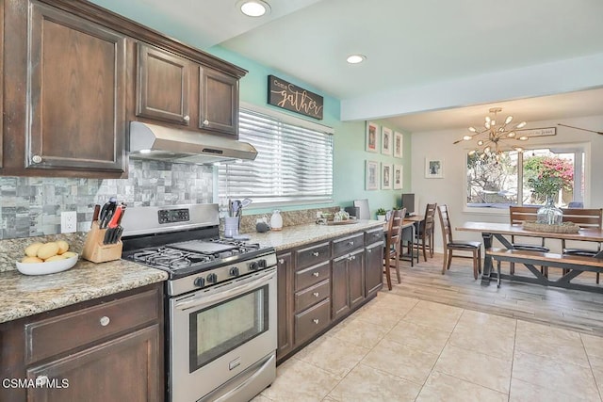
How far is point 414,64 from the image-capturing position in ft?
10.2

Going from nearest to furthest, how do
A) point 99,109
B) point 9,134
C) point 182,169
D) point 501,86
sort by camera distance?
point 9,134 → point 99,109 → point 182,169 → point 501,86

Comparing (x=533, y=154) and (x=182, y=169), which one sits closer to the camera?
(x=182, y=169)

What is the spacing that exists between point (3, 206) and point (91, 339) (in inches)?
34.5

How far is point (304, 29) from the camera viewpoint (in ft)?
8.00

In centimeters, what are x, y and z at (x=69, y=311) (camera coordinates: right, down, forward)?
(-87, 41, 120)

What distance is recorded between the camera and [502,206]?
6008mm

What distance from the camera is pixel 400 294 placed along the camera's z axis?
3910 millimetres

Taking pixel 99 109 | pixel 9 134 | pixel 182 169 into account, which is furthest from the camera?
pixel 182 169

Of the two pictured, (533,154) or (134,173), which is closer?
(134,173)

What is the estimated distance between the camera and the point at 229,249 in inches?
78.6

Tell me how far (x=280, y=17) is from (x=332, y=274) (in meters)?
2.08

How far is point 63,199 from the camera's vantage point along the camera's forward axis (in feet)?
5.82

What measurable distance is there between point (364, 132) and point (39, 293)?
4.40 meters

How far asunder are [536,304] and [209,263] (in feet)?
12.4

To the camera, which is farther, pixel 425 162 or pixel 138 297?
pixel 425 162

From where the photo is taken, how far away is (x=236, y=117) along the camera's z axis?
7.86 ft

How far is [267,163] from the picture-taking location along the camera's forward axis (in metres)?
3.18

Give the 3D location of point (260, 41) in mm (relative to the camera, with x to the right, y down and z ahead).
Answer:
(-340, -1320, 2641)

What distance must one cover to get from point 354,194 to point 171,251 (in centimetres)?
318

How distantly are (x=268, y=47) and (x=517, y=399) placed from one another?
311 cm

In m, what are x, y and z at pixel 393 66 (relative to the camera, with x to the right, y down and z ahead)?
(0.91, -1.33, 3.15)

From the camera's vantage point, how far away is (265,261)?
2.05 meters
